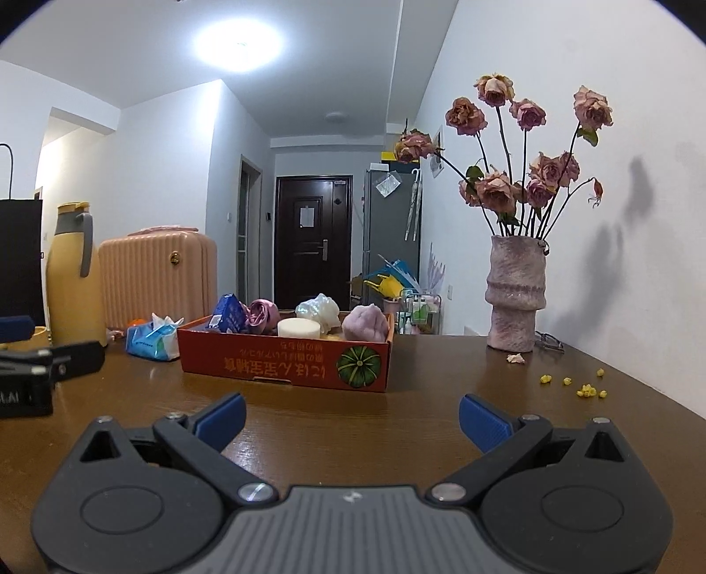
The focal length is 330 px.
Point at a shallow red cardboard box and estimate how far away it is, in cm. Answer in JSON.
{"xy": [282, 364], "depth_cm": 43.3}
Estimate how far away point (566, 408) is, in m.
0.357
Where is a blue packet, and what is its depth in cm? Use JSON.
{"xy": [230, 315], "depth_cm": 46.2}
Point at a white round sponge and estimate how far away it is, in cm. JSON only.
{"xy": [299, 329], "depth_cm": 43.5}
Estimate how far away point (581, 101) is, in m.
0.358
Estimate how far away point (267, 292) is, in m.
4.621
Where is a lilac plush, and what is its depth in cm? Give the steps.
Position in the image: (366, 324)
Endpoints: (342, 323), (388, 323)
Span in pixels = 388 − 342 = 46 px
True span ≈ 7.1 cm
Depth = focal length × true span / span in pixels = 330 × 7.1 / 46 = 50.9 cm
